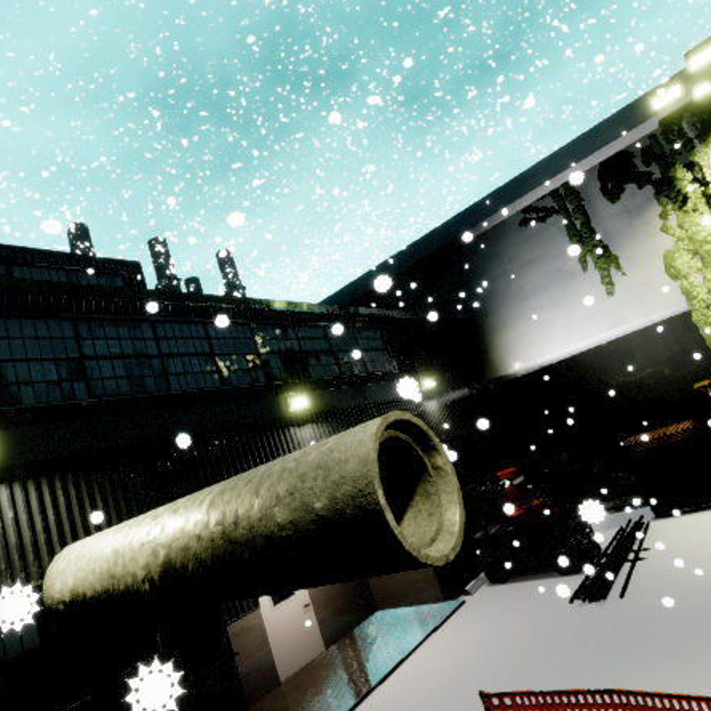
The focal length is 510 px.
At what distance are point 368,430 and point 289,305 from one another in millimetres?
8832

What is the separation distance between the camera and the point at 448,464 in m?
4.01

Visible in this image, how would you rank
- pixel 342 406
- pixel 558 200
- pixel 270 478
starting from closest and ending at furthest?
1. pixel 270 478
2. pixel 342 406
3. pixel 558 200

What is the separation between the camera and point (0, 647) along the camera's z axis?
18.3 ft

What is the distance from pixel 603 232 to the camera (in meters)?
16.9

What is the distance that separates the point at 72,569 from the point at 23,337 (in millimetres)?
3539

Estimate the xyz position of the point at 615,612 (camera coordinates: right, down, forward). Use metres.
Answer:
(4.34, 4.34, 9.04)

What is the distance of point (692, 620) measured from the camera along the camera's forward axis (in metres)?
7.98

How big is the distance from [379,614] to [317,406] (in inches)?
226

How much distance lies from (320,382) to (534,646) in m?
6.48

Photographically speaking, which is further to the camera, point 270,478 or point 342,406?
point 342,406

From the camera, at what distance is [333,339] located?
43.8 feet

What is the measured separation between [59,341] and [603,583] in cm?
1058

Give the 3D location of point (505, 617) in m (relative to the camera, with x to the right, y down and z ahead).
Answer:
(2.90, 5.15, 10.34)

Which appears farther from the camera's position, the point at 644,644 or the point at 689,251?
the point at 689,251

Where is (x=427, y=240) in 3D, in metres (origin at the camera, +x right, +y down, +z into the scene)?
(2.57, -4.22, 19.14)

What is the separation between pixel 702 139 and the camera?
1492 centimetres

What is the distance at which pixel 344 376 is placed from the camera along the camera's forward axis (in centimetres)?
1291

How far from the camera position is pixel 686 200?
15.6 m

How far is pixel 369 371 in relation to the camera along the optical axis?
46.3 ft

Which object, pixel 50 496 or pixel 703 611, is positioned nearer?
pixel 50 496

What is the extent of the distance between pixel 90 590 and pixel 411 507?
12.5 feet

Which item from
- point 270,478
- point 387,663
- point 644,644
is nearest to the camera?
point 270,478
